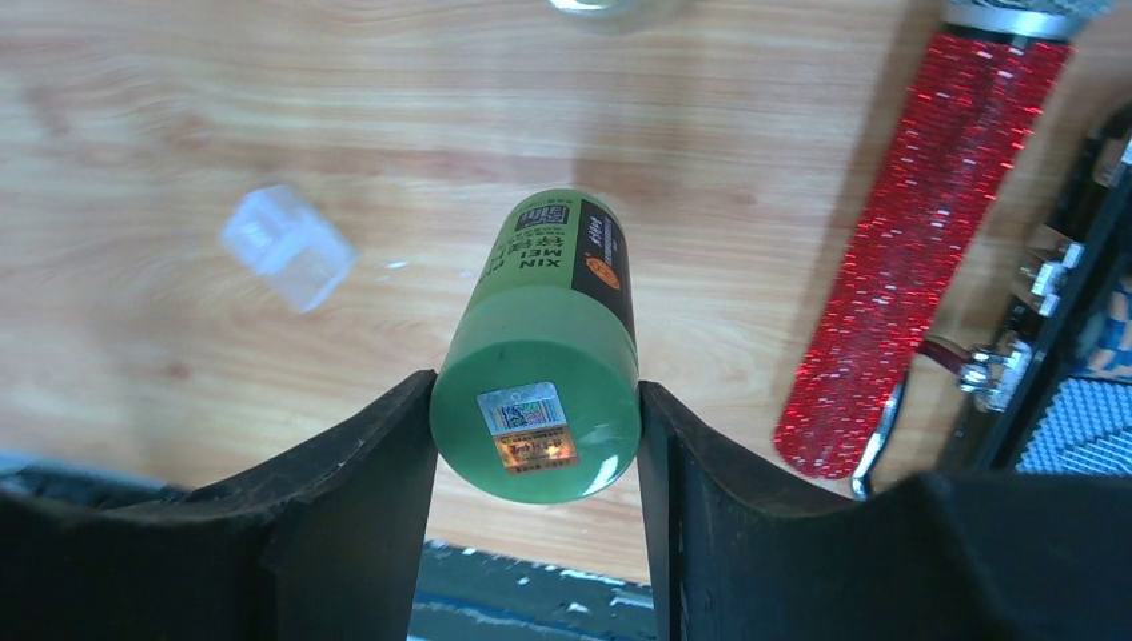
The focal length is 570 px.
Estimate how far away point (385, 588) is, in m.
0.103
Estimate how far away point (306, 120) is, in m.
0.276
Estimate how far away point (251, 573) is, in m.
0.060
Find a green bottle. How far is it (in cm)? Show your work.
Position in the image: (535, 406)
Edges: (450, 346), (634, 346)
Span in pixels = 634 - 450 = 184 px
True span ~ 4.3 cm
Depth = focal length * true span / span in pixels = 570 * 4.3 / 184 = 13.3 cm
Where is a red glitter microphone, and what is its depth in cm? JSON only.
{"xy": [1000, 50], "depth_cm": 17.0}
